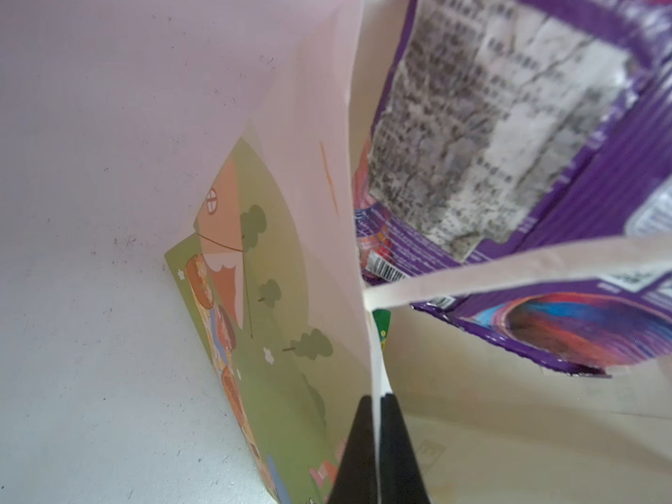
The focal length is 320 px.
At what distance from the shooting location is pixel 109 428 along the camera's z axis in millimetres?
255

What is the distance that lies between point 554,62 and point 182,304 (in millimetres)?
304

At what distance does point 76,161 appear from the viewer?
28.6 centimetres

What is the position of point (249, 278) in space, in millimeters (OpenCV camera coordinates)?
(-36, 10, 143)

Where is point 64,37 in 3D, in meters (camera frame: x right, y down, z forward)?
(-0.239, -0.180, 0.306)

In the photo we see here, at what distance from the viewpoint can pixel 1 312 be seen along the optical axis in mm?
249

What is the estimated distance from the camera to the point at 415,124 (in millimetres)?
62

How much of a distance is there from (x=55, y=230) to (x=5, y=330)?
7.0cm

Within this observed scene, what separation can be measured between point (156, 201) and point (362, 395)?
0.927ft

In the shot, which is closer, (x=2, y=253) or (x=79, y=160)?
(x=2, y=253)

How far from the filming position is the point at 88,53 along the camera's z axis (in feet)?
1.02

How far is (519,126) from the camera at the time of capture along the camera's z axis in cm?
5.1

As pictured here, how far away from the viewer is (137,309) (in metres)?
0.28

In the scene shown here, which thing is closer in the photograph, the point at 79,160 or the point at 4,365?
the point at 4,365

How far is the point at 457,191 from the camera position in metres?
0.06

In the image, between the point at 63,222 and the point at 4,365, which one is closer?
the point at 4,365

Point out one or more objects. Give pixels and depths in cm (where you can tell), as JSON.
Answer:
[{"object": "purple packet", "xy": [504, 130], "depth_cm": 5.2}, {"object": "paper bag", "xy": [308, 205]}]

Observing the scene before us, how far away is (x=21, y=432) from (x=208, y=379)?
0.11 m
